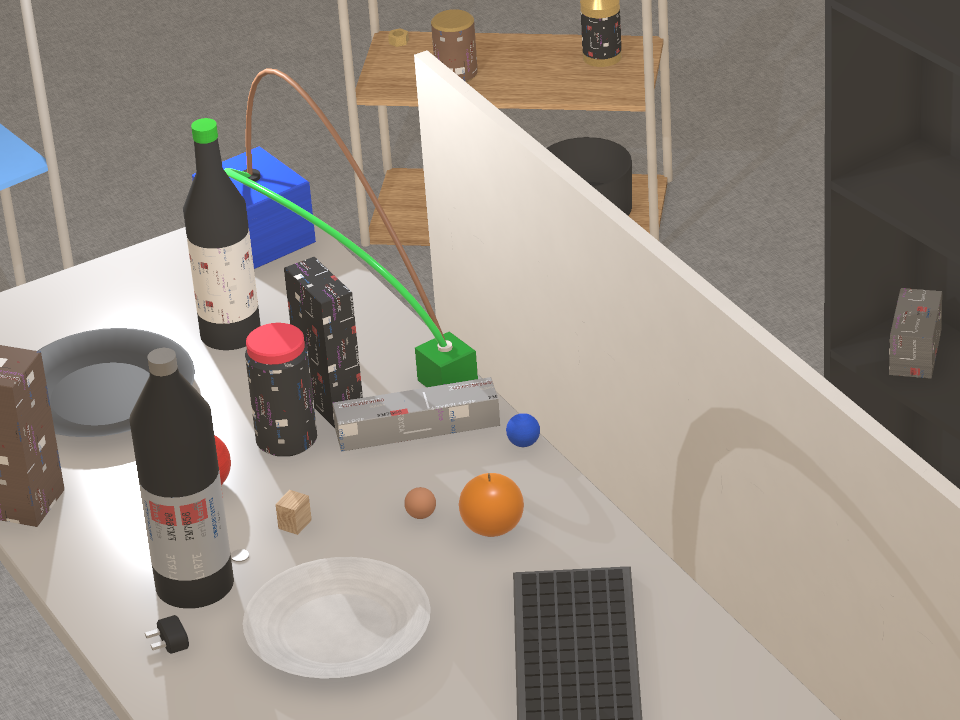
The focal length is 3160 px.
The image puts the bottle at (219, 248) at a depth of 3.81 metres.
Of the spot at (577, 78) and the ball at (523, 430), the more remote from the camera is the spot at (577, 78).
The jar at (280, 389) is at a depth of 3.64 metres.
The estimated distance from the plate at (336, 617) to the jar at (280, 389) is 0.32 metres.
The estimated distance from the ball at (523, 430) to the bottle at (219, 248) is 0.45 metres.
